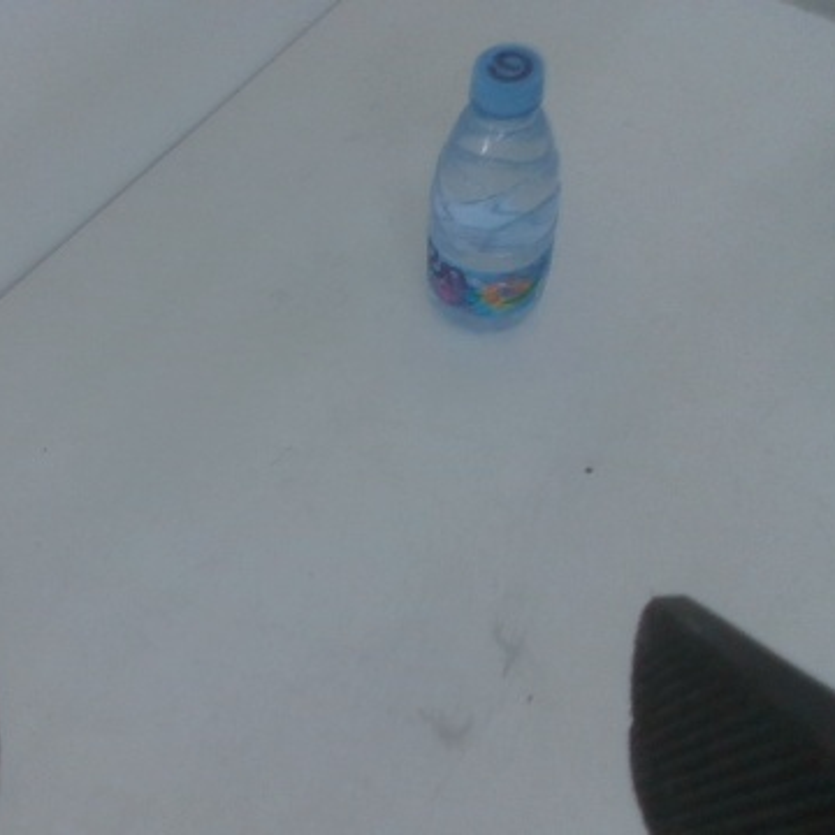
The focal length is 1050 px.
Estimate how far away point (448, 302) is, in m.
0.566
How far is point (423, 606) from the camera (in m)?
0.511
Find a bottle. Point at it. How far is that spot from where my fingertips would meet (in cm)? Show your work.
Where the fingertips would meet: at (307, 691), depth ~ 11.9 cm
Bottle: at (492, 198), depth ~ 48.6 cm
Ahead = object depth - fingertip depth = 48.6 - 11.9 = 36.7 cm
Right of the fingertips ~ 9.8 cm
Down from the fingertips ~ -13.3 cm
Straight-line distance = sqrt(ahead**2 + right**2 + down**2) = sqrt(36.7**2 + 9.8**2 + (-13.3)**2) = 40.2 cm
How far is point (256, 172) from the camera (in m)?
0.681
